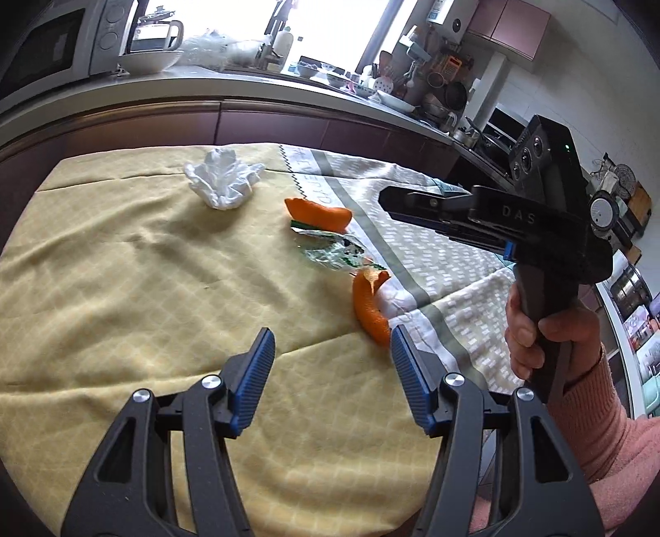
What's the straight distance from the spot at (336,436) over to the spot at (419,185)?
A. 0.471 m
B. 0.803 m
A.
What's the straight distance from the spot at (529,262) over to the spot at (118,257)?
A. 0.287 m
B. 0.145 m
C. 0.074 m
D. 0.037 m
A.
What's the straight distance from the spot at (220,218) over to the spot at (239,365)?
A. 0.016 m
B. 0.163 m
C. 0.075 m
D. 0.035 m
B.
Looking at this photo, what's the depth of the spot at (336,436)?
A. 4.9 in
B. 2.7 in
A.
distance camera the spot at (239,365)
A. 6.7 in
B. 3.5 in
B.
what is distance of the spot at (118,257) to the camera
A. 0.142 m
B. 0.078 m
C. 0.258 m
A.
